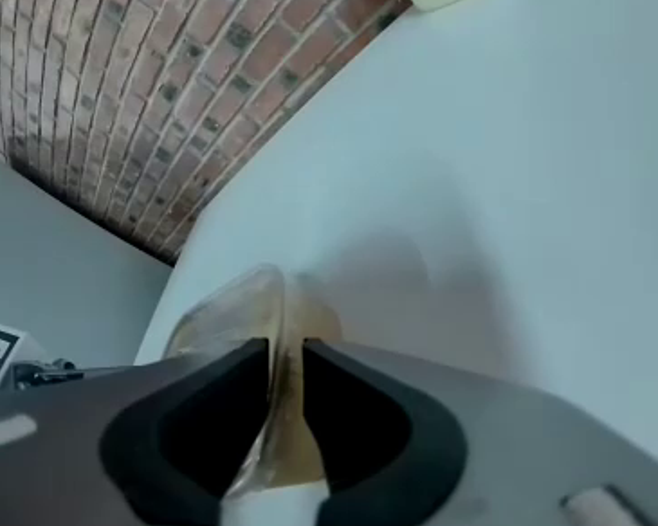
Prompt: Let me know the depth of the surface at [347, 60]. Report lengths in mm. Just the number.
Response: 363

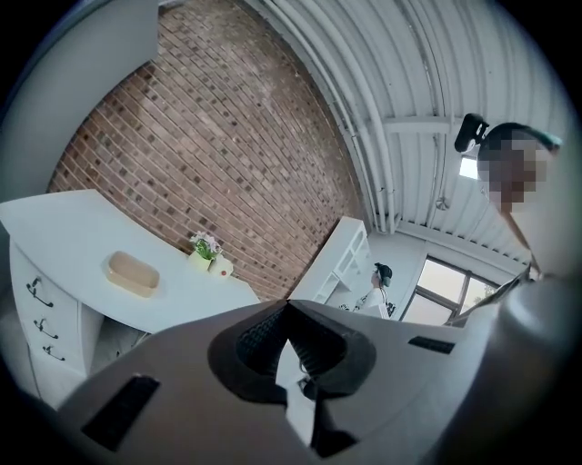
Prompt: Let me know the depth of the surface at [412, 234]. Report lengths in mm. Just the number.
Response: 1941

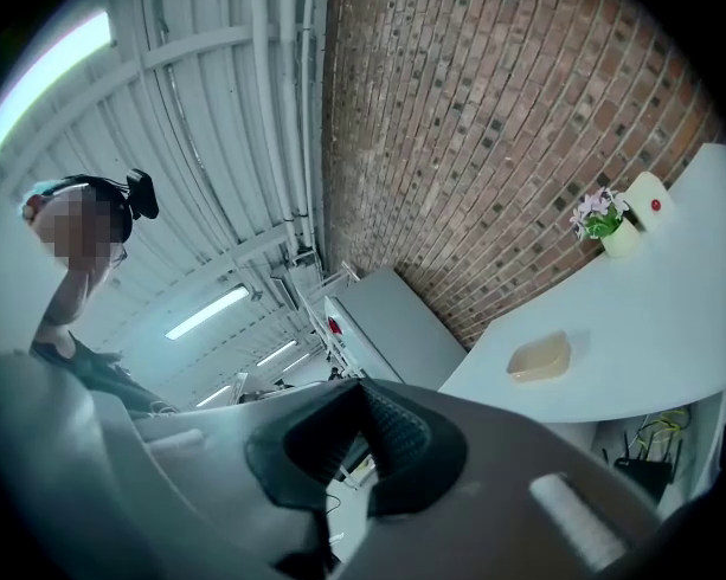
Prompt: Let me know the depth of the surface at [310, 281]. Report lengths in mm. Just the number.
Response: 2788

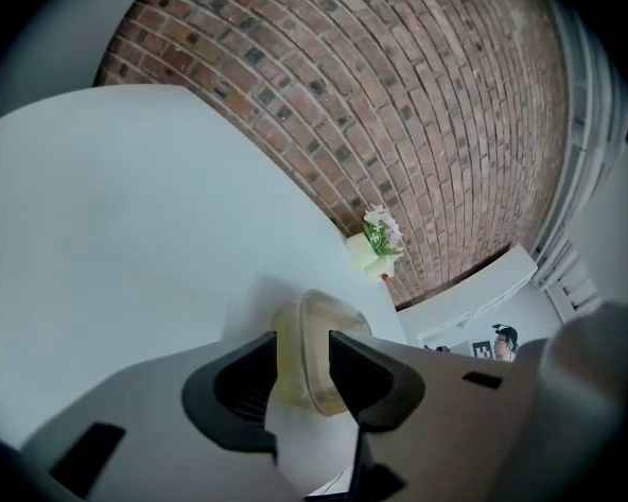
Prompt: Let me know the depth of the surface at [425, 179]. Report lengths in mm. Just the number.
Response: 482

